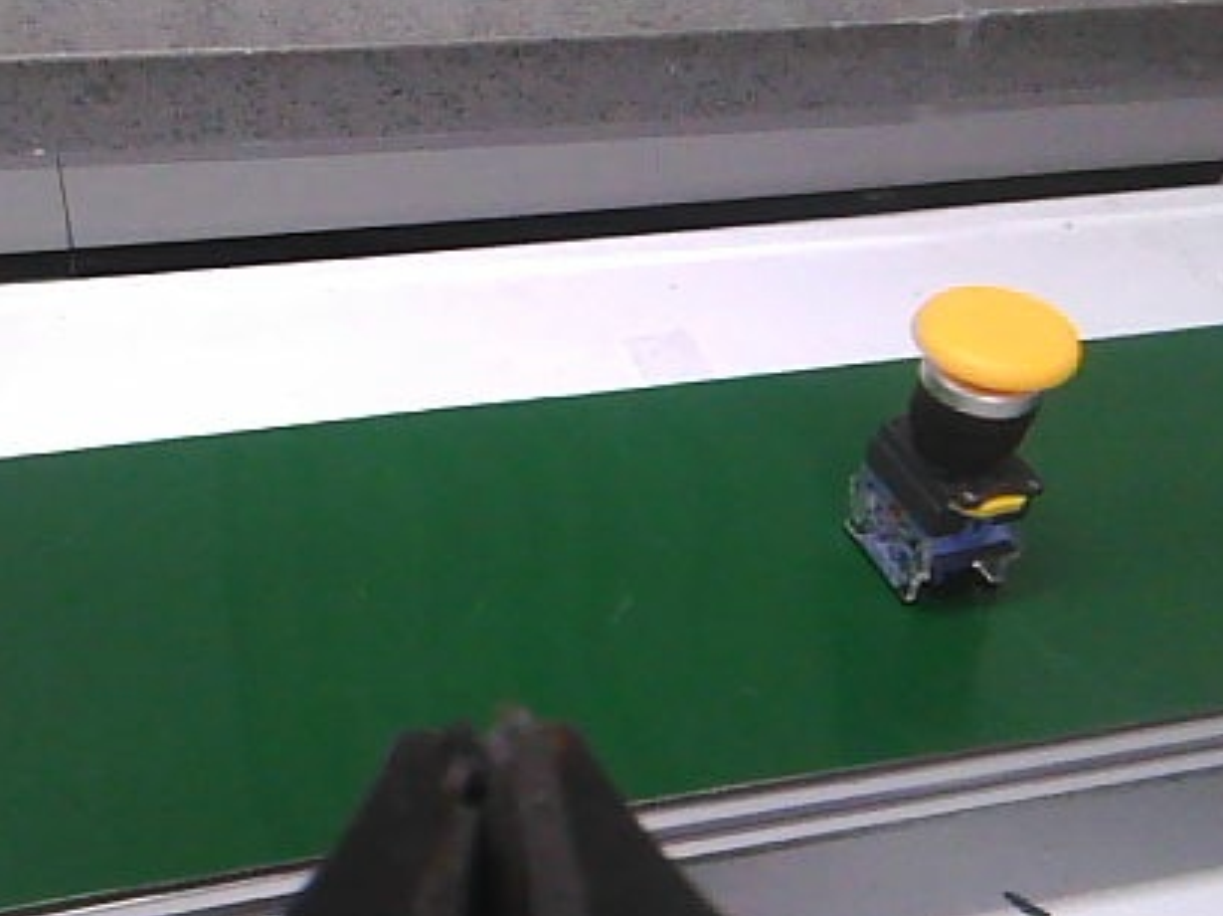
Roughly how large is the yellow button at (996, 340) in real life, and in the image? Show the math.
Actual size: about 3.6 cm
Edges: (917, 340), (1078, 340)
Apparent size = 1078 - 917 = 161 px
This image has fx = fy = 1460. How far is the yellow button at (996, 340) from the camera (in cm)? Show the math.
Depth = focal length * actual size / apparent size = 1460 * 3.6 / 161 = 32.6 cm
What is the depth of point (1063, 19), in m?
0.61
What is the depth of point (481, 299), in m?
0.60
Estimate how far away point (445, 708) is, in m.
0.35
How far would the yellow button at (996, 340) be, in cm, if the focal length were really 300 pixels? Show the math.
Depth = focal length * actual size / apparent size = 300 * 3.6 / 161 = 6.7 cm
